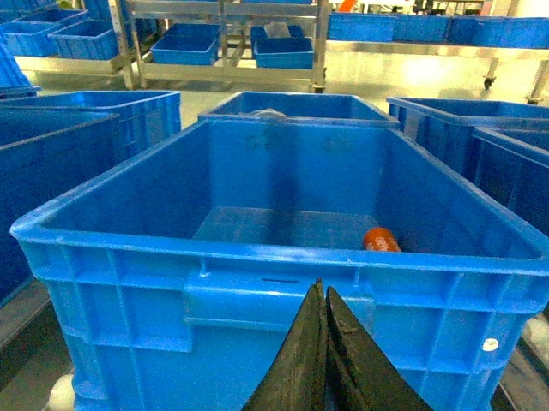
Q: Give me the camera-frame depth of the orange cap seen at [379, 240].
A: ~17.9 inches.
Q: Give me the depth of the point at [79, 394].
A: ~9.5 inches.
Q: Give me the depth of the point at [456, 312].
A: ~7.8 inches.
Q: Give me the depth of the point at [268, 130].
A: ~22.3 inches.
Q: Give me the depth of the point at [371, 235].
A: ~18.4 inches.
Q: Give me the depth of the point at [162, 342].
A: ~8.5 inches.
